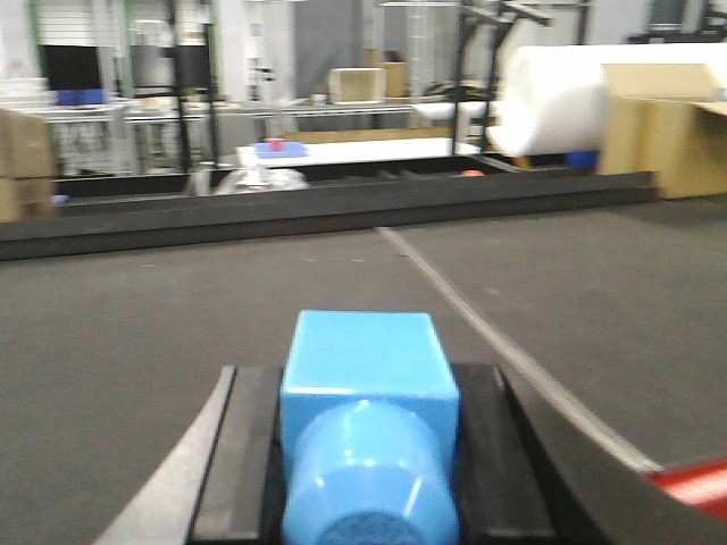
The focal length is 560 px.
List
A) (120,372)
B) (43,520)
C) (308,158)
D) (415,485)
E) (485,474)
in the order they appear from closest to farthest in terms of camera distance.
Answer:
1. (415,485)
2. (485,474)
3. (43,520)
4. (120,372)
5. (308,158)

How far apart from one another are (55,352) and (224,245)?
1.541ft

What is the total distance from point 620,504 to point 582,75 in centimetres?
176.1

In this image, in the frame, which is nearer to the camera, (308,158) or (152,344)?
(152,344)

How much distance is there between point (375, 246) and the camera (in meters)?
1.173

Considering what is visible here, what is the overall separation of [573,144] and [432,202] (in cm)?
69.7

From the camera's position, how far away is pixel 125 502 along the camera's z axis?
0.515 meters

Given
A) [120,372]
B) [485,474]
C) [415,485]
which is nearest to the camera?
[415,485]

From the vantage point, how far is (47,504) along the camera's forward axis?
51.4cm

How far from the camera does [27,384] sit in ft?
2.327

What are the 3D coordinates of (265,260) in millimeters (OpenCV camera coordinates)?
(-192, 13, 1117)

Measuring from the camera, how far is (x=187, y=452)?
8.7cm

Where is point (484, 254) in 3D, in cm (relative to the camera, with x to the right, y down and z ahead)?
(23.9, 0.1, 110.4)

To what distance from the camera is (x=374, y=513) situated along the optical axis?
7.7cm

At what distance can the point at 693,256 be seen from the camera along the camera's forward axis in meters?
1.060

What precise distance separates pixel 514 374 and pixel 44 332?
2.211ft

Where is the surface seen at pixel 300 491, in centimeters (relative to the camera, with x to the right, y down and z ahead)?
(-0.9, 3.4, 8.1)

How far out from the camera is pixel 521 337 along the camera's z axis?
2.598 feet

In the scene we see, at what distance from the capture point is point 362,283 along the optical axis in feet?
3.237

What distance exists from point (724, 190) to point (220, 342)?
136.4 centimetres

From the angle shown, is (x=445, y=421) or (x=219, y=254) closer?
(x=445, y=421)

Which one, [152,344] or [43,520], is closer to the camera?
[43,520]

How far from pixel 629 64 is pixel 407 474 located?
5.500 ft
